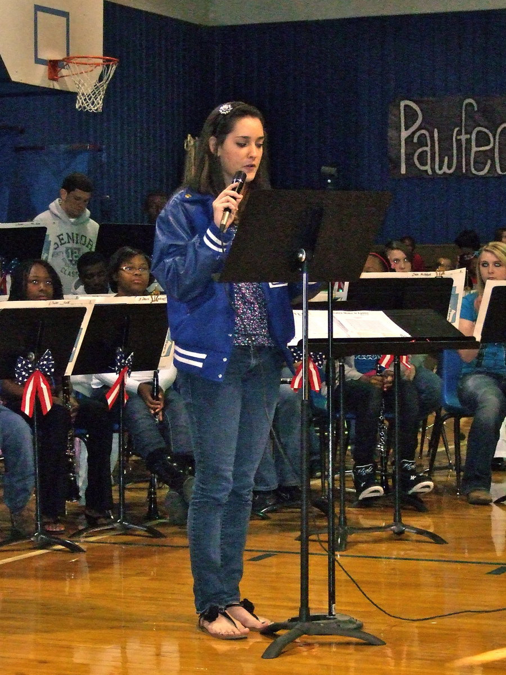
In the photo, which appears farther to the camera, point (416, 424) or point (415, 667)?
point (416, 424)

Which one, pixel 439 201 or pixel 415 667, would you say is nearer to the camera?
pixel 415 667

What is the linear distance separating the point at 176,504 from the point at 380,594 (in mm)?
2581

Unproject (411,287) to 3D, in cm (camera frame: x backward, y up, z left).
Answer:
(-998, 24, -74)

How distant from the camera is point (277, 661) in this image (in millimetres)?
5895

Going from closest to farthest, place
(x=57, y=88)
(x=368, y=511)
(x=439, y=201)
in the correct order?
(x=368, y=511)
(x=57, y=88)
(x=439, y=201)

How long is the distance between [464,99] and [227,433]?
19785mm

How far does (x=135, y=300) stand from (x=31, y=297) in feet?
3.84

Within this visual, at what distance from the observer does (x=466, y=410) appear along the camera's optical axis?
36.8ft

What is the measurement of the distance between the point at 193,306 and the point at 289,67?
20.9m

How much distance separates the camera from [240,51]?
1063 inches

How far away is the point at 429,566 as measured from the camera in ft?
26.8

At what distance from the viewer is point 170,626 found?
21.7 feet

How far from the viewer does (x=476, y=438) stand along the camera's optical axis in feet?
35.4

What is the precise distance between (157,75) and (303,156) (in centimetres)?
278

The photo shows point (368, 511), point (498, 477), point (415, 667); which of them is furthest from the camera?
point (498, 477)

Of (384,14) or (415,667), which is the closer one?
(415,667)

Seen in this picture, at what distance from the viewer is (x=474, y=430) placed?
1079cm

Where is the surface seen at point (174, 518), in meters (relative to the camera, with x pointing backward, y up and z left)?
(-9.83, -0.84, 0.36)

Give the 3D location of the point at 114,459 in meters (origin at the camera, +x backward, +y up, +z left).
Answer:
(-11.54, -0.66, 0.75)

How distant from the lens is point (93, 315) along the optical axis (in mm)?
8675

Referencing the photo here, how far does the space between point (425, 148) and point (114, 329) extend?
56.1 ft

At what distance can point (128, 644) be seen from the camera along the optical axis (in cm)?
627
